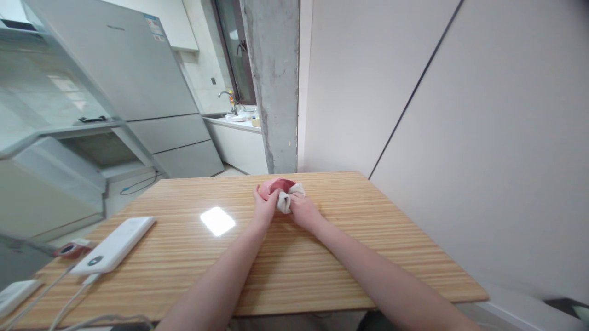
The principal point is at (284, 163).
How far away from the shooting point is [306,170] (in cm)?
89.7

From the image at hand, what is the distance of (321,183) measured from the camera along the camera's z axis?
546mm

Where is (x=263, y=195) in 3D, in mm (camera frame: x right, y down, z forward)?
(-58, 115, 385)

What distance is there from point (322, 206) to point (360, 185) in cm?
19.4

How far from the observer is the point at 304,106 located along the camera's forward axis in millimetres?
638

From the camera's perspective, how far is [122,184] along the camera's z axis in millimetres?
1793

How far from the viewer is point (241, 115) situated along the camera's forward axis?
4.165ft

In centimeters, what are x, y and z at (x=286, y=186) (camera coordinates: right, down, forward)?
(0.5, 9.6, 44.2)

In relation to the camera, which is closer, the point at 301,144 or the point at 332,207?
the point at 332,207

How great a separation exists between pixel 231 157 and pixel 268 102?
1170 millimetres

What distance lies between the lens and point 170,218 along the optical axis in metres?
0.446

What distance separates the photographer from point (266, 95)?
665 millimetres

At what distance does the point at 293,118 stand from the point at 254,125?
48.4cm

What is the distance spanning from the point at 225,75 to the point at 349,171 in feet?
6.917

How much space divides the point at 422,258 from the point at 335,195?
0.828 feet

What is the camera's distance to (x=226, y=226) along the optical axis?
43.3 cm

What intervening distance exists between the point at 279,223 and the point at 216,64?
92.41 inches

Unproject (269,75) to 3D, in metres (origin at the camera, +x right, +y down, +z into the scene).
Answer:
(-0.066, -0.489, 0.597)

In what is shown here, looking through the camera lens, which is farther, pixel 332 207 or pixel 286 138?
pixel 286 138

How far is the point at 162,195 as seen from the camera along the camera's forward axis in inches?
21.96
